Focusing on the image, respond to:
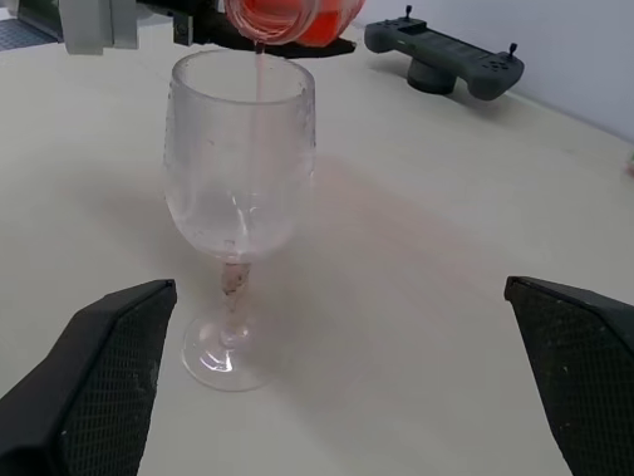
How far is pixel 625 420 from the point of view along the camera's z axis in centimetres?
6.9

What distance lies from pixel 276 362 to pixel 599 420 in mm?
235

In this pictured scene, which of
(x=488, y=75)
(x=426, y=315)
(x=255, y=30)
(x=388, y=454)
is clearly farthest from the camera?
(x=488, y=75)

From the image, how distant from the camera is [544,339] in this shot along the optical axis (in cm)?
9.2

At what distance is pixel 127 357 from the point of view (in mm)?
75

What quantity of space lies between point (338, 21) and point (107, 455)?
199mm

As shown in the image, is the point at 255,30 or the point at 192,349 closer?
the point at 255,30

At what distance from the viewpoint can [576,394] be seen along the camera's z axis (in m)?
0.081

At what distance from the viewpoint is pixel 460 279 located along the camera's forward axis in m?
0.377

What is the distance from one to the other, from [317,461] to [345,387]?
49 millimetres

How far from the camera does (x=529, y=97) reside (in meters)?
0.678

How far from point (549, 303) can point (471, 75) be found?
55.2 cm

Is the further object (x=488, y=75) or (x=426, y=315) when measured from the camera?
(x=488, y=75)

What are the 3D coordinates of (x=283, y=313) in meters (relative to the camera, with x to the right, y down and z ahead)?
(-0.023, 0.050, 0.326)

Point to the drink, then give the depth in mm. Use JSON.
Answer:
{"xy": [305, 5], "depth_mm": 197}

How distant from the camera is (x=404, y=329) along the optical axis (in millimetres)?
329

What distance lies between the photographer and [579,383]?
80 mm

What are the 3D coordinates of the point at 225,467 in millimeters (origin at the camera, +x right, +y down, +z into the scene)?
(-46, 115, 241)
